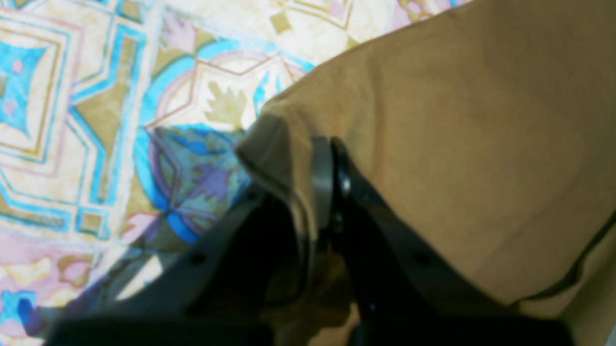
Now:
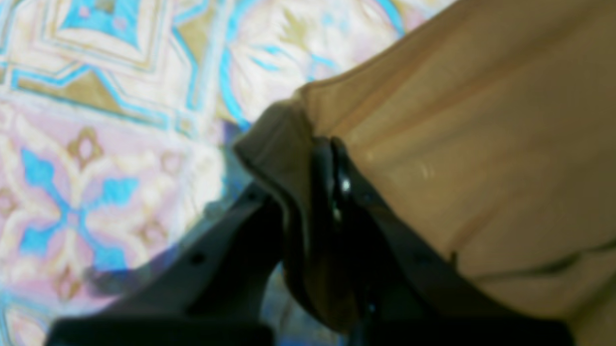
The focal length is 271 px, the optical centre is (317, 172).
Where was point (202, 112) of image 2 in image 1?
[114, 205]
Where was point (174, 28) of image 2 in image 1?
[72, 107]
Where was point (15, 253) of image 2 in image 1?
out of view
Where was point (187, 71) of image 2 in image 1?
[92, 157]
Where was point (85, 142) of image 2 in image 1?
out of view
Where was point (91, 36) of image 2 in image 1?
out of view
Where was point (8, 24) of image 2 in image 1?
out of view
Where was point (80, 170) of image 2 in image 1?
out of view
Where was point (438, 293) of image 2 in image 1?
on the gripper
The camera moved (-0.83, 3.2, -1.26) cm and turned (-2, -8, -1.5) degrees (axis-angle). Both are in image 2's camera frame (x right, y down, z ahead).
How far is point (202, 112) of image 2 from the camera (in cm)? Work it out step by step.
Match in image 1: (114, 205)
Lens distortion: small
With the camera's turn undone = (114, 205) rotated by (2, 8, 1.5) degrees = (168, 189)
Shift in y = 189 - 112 = 77 px
Pixels from centre = 189 - 172 = 17 px
Depth = (focal length * move down - pixels from centre * move ahead) / shift = (271 * 3.2 - 17 * (-1.26)) / 77 = (867.2 - (-21.42)) / 77 = 888.62 / 77 = 11.5 cm
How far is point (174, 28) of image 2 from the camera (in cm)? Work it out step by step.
Match in image 1: (72, 107)
Lens distortion: small
With the camera's turn undone = (72, 107) rotated by (2, 8, 1.5) degrees = (133, 99)
Shift in y = 99 - 28 = 71 px
Pixels from centre = 99 - 172 = -73 px
Depth = (focal length * move down - pixels from centre * move ahead) / shift = (271 * 3.2 - (-73) * (-1.26)) / 71 = (867.2 - 91.98) / 71 = 775.22 / 71 = 10.9 cm
